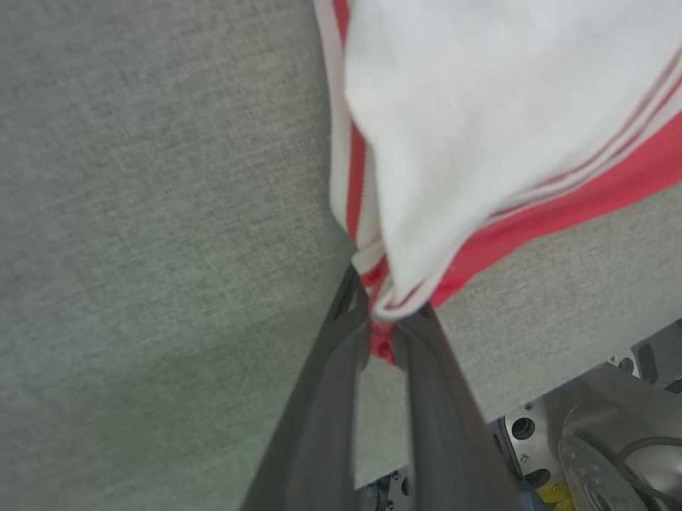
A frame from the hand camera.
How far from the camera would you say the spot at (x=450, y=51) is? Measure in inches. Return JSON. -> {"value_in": 3.4}
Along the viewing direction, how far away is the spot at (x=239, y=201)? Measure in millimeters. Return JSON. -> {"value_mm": 92}
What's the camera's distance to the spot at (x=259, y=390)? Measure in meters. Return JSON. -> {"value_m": 0.110}
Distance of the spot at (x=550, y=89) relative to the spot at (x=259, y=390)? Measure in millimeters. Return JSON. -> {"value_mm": 123}
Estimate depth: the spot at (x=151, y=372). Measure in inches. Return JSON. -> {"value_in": 4.0}
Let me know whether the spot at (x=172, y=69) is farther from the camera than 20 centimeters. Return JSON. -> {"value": false}
